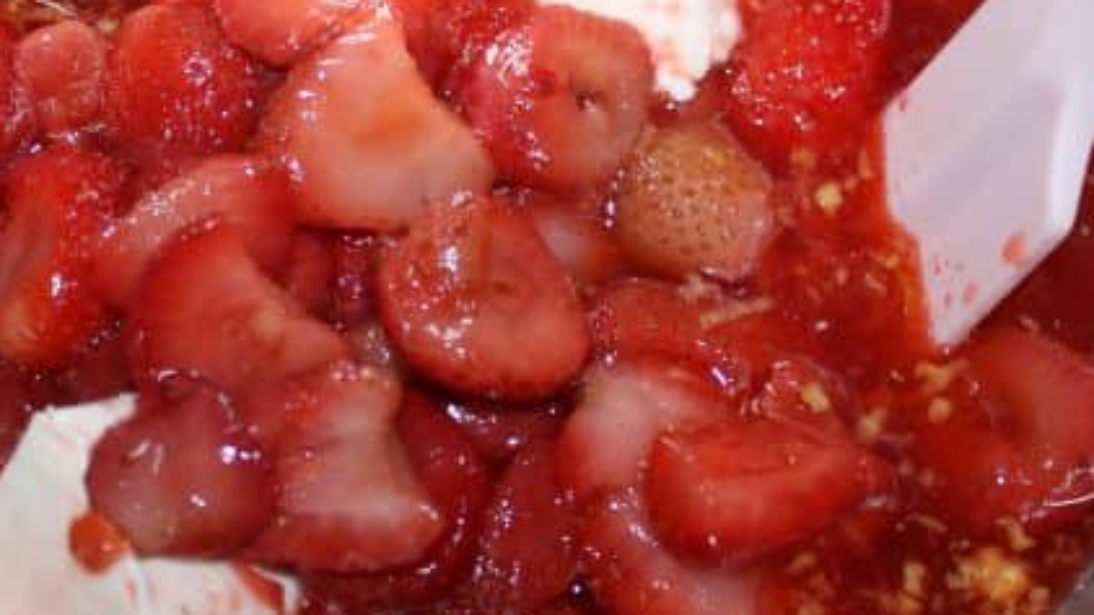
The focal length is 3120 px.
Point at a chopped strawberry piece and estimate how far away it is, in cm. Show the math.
Location: (755, 486)
Opposite edges: (649, 504), (885, 465)
Apparent size = sqrt((885 - 649)^2 + (504 - 465)^2) = 239 px
Real size ≈ 3.1 cm
Distance from the camera = focal length * real size / apparent size = 3120 * 3.1 / 239 = 40.5 cm
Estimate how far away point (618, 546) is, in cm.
40.5
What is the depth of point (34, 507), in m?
0.41
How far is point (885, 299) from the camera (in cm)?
44.5
